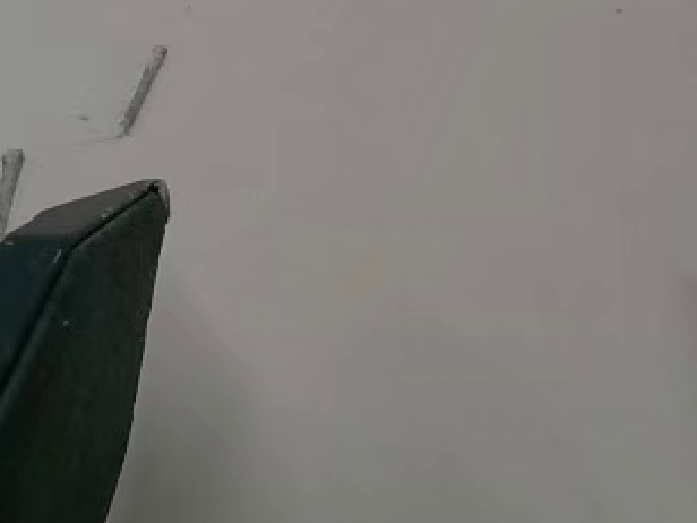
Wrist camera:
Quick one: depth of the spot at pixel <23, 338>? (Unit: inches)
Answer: About 2.7 in from the camera.
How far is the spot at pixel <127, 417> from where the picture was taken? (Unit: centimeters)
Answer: I'd say 9.2 cm.
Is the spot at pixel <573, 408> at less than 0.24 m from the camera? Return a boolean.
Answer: True
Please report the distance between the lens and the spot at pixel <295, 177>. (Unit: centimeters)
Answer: It's 14.8 cm away.
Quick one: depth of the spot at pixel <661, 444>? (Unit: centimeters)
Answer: 11.2 cm.
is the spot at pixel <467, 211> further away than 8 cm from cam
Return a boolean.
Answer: True
